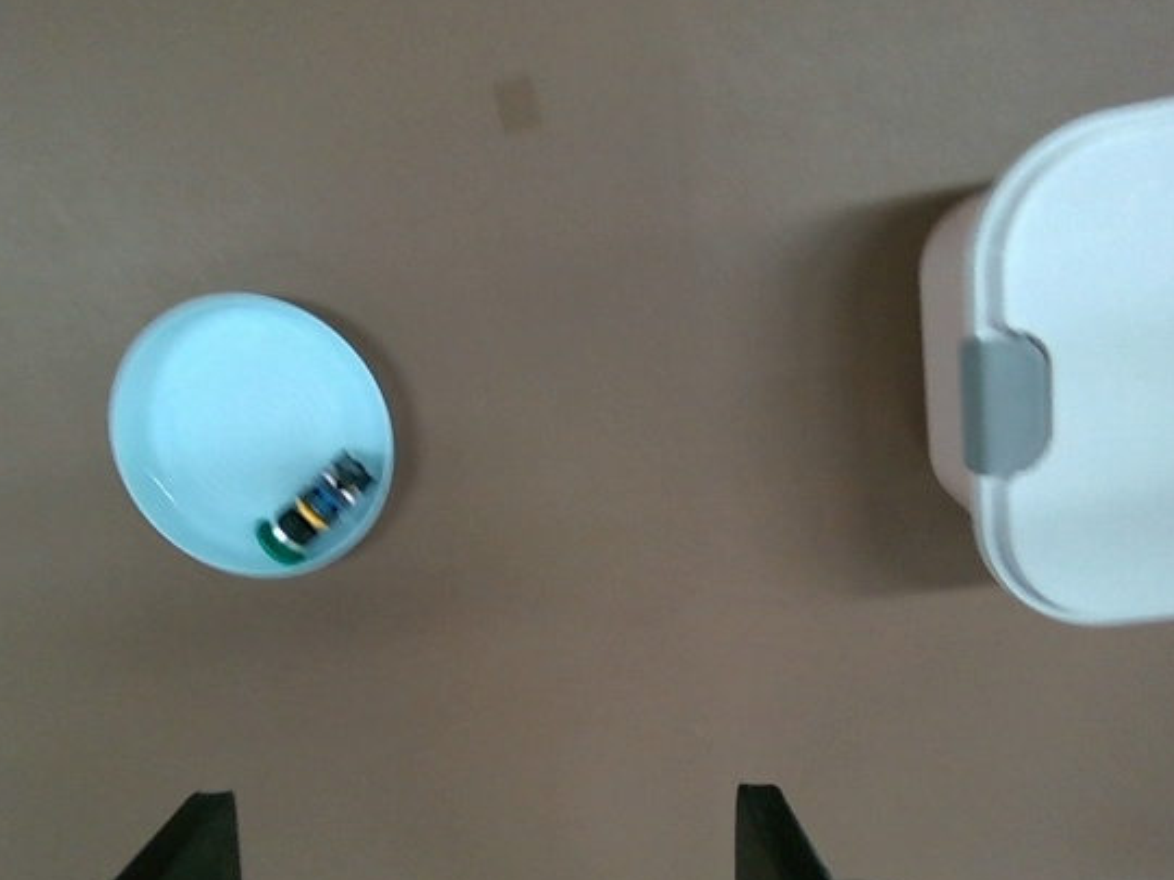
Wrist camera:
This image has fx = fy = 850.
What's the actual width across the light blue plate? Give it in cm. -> Somewhere near 19.1 cm.
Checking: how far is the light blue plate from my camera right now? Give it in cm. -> Looks like 55.3 cm.
